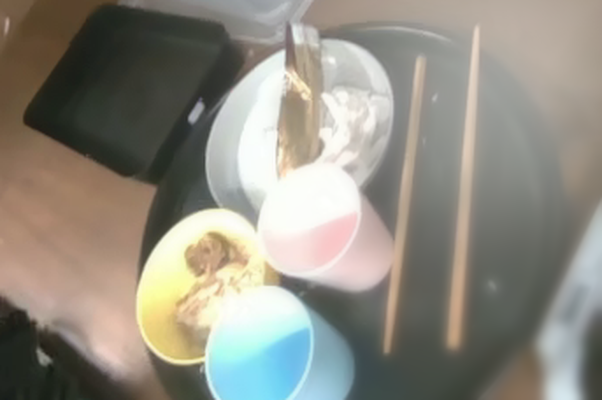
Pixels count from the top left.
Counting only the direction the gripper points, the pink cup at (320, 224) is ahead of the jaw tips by 10.3in.
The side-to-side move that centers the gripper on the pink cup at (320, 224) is 0.3in to the right.
